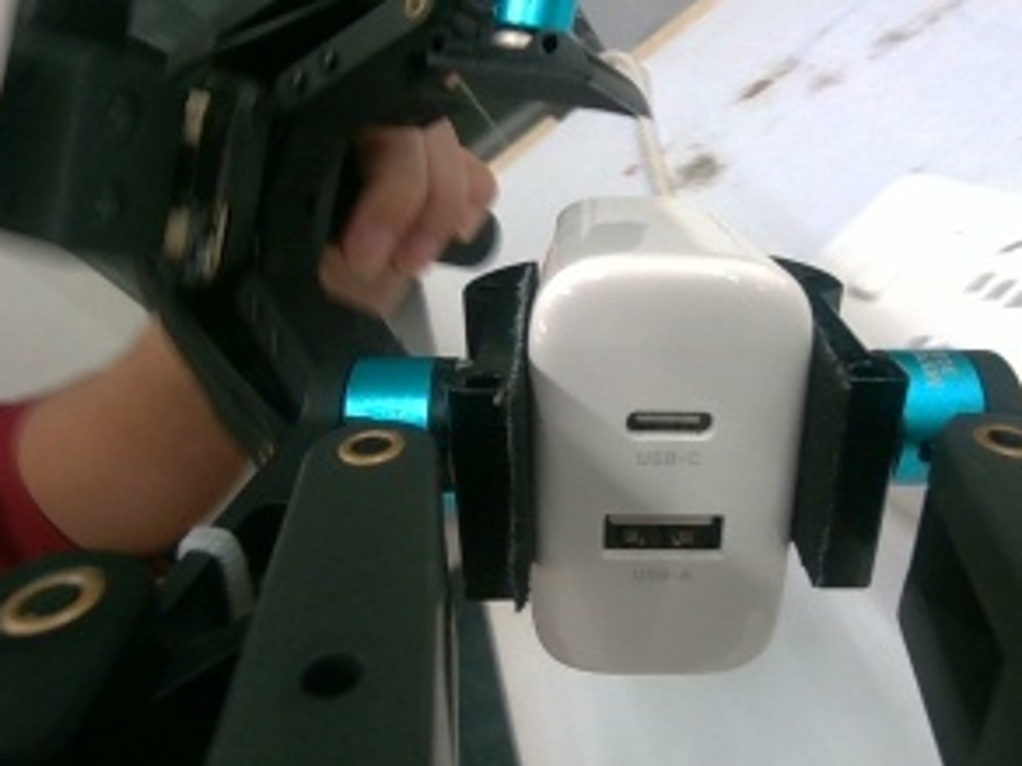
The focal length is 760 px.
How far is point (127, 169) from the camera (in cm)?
17.1
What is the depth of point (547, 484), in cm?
9.5
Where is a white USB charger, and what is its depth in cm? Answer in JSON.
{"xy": [666, 435], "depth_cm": 9.2}
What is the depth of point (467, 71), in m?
0.154
